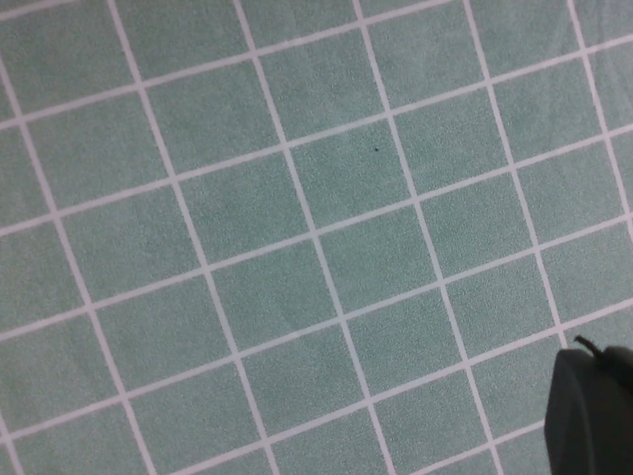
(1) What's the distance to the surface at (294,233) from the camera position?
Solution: About 26.1 cm.
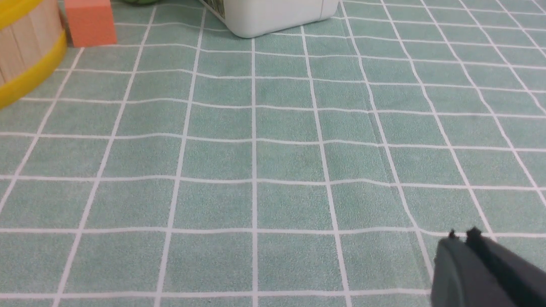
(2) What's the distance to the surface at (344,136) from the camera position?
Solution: About 33.1 cm.
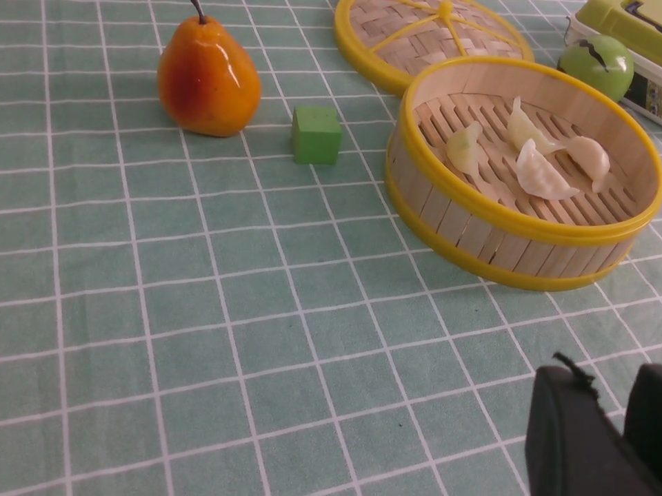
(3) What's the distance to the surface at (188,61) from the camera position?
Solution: About 48.3 cm.
